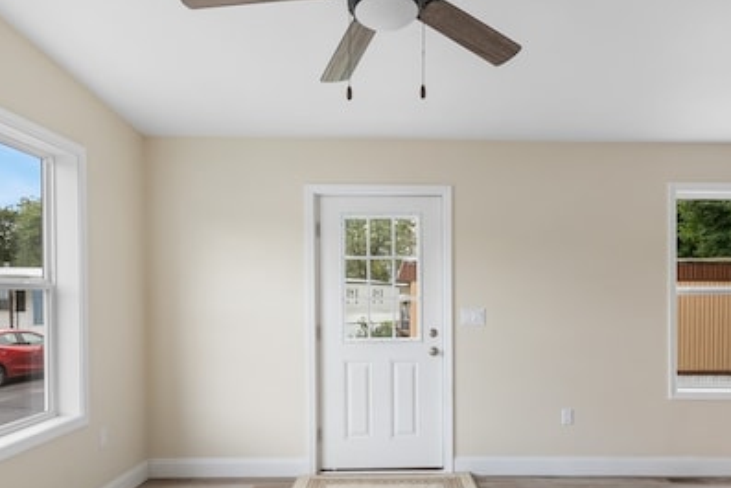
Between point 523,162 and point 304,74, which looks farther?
point 523,162

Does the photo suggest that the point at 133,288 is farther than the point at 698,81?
Yes

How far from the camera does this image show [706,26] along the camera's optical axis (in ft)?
8.29

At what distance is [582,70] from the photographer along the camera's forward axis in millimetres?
2935

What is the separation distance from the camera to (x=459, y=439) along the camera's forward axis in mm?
3646

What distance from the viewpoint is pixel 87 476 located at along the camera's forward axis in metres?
3.05

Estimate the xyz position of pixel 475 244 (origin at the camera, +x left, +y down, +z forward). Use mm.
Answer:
(-787, 11, 3769)

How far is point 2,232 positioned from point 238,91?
1410 millimetres

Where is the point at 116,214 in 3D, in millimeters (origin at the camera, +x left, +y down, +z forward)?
(1552, -167, 3527)

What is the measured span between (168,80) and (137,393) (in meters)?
2.02

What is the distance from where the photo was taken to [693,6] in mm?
2418

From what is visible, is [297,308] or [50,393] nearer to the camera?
[50,393]

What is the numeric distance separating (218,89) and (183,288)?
1398mm

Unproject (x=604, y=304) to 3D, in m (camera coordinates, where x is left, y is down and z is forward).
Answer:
(-1.70, 0.44, 3.69)

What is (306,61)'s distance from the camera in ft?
9.61

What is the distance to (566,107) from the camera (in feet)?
10.8

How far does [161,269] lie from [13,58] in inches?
62.0

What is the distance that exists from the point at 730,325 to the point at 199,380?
12.6 ft

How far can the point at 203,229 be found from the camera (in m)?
3.86

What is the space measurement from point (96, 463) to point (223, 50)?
7.98 ft

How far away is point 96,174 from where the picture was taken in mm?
3322
